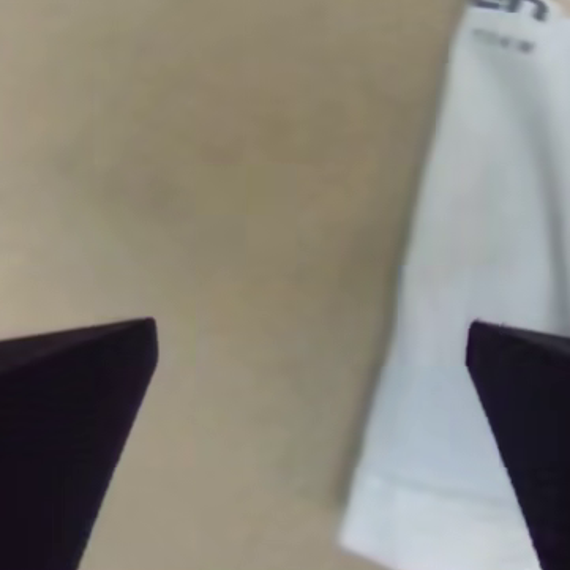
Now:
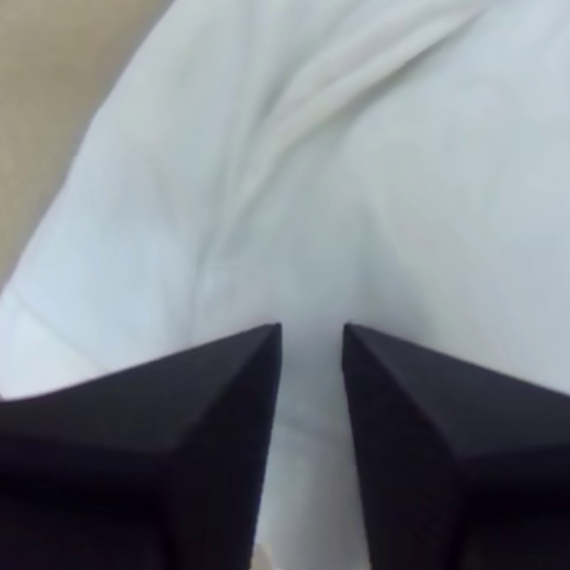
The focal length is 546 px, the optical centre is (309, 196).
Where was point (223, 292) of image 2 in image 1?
out of view
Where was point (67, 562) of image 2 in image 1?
on the gripper
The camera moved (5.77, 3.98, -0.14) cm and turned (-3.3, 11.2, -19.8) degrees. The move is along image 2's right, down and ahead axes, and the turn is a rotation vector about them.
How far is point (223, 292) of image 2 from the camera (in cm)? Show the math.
In image 1: out of view, so can't triangulate
Depth ≈ 14.1 cm
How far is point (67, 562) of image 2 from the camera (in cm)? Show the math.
In image 1: it moves with the camera, so can't triangulate
Depth ≈ 3.2 cm
